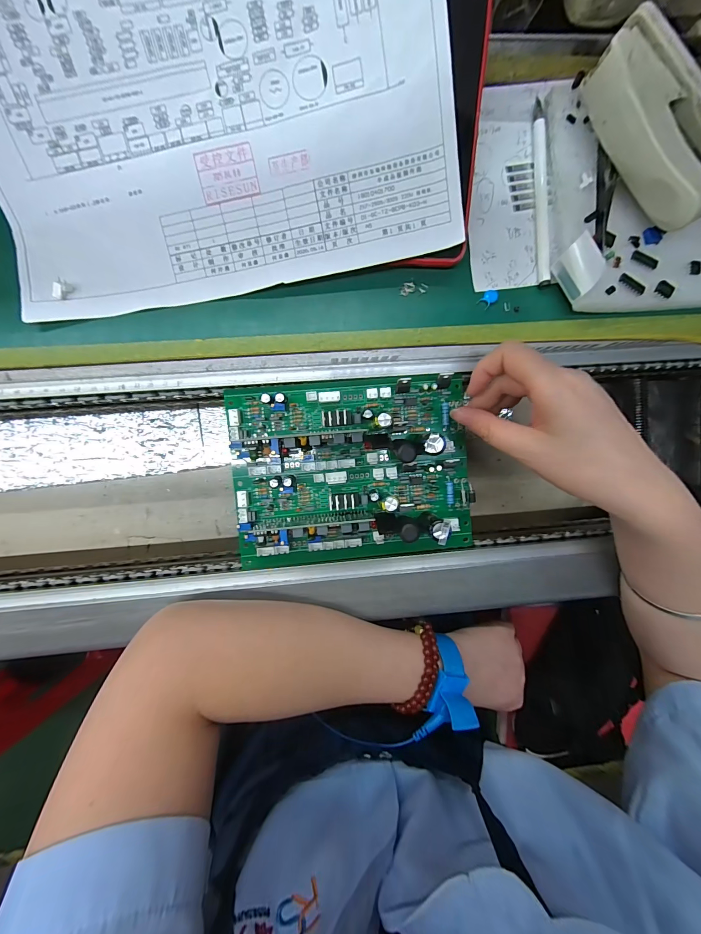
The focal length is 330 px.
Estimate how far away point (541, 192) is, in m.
0.233
